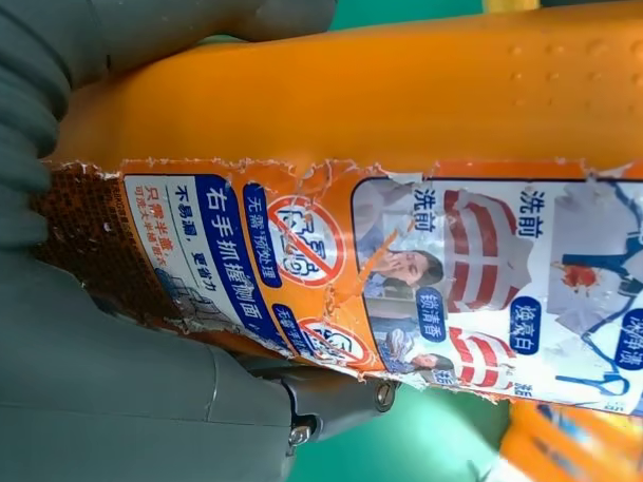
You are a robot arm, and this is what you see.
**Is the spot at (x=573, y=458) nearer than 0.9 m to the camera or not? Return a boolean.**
True

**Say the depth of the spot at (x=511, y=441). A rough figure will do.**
About 0.58 m

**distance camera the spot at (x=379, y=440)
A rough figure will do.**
About 0.45 m

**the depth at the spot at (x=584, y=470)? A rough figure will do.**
About 0.49 m

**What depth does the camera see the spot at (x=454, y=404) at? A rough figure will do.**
About 0.50 m

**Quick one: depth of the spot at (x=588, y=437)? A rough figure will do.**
About 0.49 m

